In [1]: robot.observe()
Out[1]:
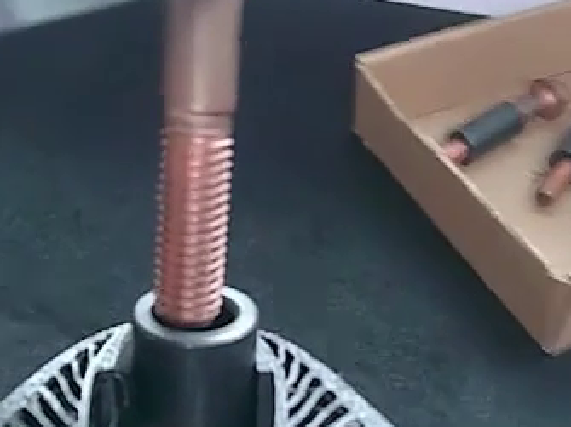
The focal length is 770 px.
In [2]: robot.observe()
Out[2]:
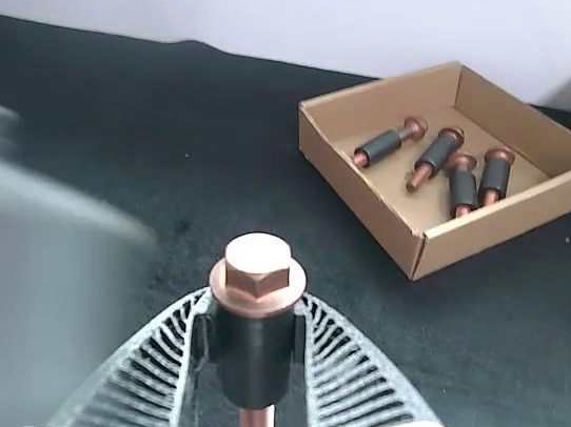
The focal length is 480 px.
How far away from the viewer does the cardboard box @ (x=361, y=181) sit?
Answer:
30.6 cm
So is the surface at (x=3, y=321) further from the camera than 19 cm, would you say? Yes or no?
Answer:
Yes
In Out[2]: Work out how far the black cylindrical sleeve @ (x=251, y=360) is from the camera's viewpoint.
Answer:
12.1 cm
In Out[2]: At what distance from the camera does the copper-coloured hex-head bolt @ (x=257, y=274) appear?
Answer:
10.9 cm
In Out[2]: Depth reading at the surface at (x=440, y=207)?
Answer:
33.8 cm
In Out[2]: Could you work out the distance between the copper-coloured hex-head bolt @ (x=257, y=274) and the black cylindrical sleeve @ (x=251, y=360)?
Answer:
2.6 cm
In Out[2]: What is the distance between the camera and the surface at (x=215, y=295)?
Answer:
11.5 cm
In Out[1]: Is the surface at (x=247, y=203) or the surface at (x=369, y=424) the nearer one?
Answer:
The surface at (x=369, y=424)
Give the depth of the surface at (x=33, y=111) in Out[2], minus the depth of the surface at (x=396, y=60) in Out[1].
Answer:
7.2 cm
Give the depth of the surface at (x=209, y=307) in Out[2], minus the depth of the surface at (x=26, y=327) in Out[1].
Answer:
-18.6 cm
